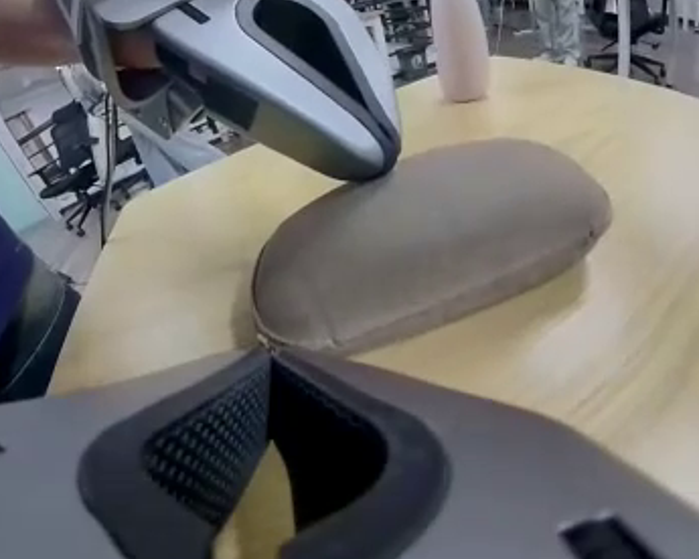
Question: Please report the distance between the lens and the spot at (268, 485). Report lengths in inches.
Answer: 5.1 in from the camera.

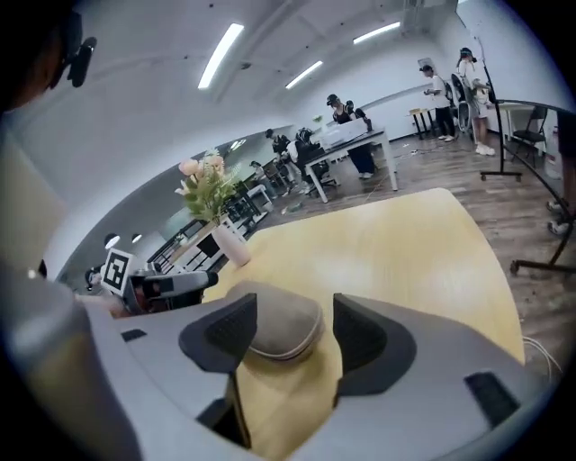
Question: Please report the distance between the lens and the spot at (246, 222). Report lengths in inches.
Answer: 128.1 in from the camera.

